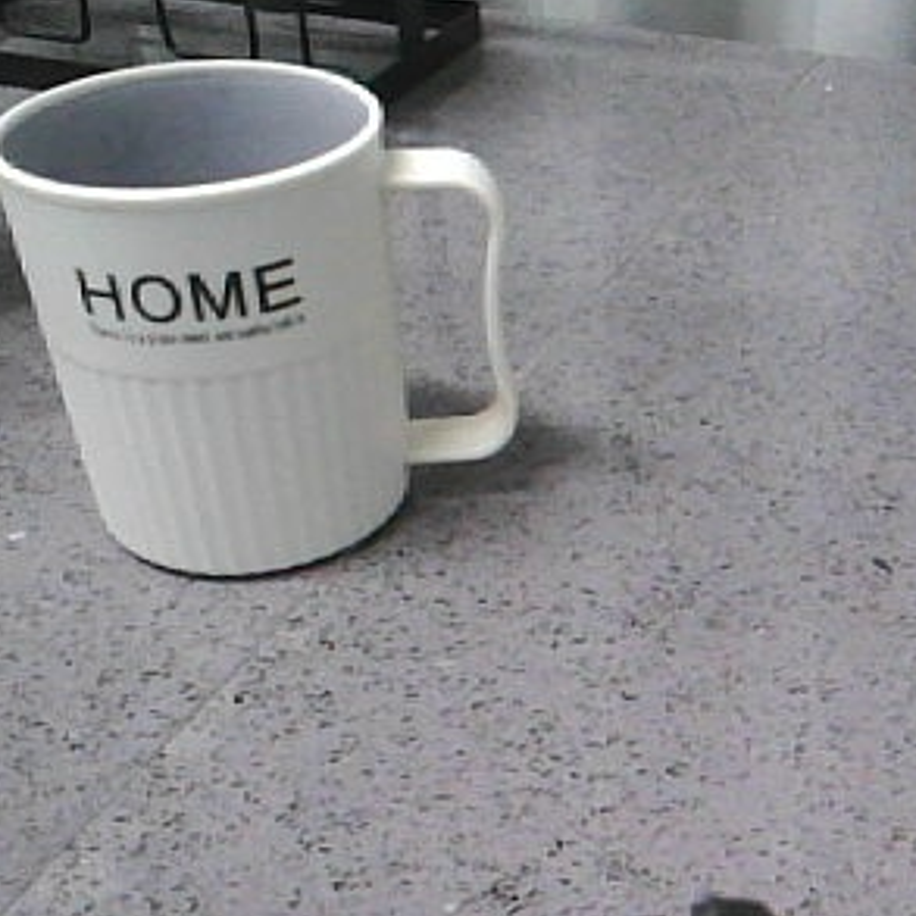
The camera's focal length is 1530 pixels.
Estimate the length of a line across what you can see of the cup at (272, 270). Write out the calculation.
Physical span ≈ 11.3 cm
Edge pixels: (205, 60), (358, 539)
Apparent span = √((358 − 205)² + (539 − 60)²) = 503 px
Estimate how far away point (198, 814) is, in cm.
29.8
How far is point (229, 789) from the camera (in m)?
0.303
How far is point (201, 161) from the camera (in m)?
0.356
